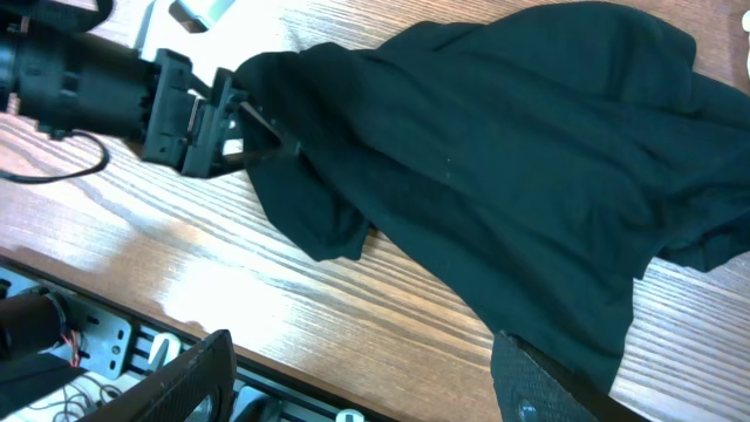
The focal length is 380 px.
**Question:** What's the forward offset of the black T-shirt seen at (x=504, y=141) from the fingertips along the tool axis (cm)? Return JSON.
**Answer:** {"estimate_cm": 23.0}

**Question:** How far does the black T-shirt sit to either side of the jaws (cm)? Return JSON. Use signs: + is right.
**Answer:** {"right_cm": 10.6}

